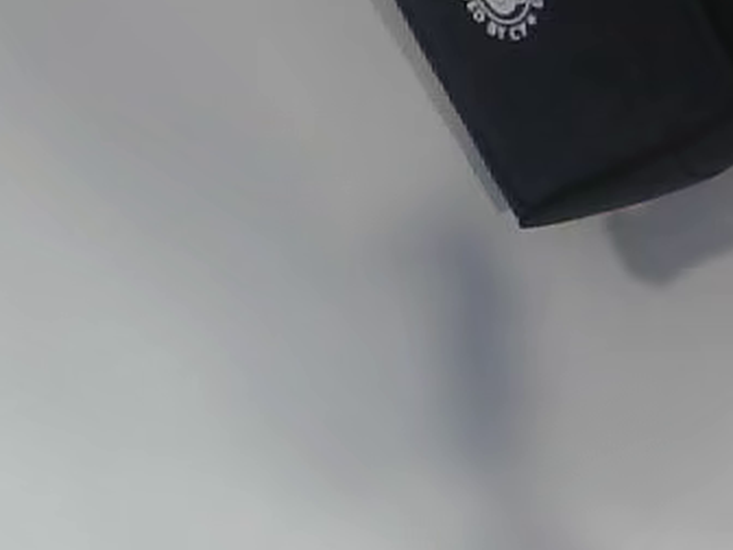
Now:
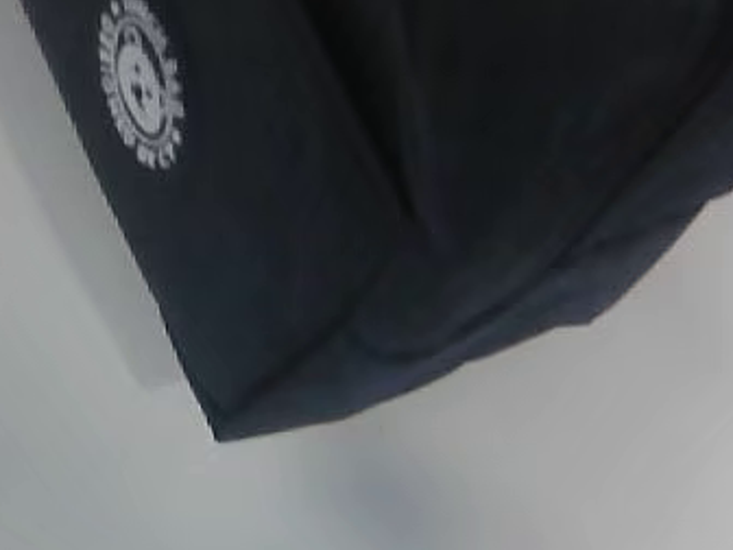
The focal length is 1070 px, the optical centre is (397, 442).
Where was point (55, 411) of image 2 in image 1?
[237, 118]
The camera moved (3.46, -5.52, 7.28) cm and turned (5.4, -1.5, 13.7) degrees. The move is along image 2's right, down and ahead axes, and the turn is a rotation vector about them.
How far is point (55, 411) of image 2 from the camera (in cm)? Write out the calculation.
Same point in image 1: (237, 118)
Lens distortion: small
Corrected for the turn = (237, 118) rotated by (-5.4, 1.5, -13.7) degrees = (210, 268)
Parallax in x = 210 - 55 = 155 px
Pixels from centre = 210 - 397 = -187 px
Depth = (focal length * move right - pixels from centre * move ahead) / parallax = (1070 * 3.46 - (-187) * 7.28) / 155 = (3702.2 - (-1361.36)) / 155 = 5063.56 / 155 = 32.7 cm
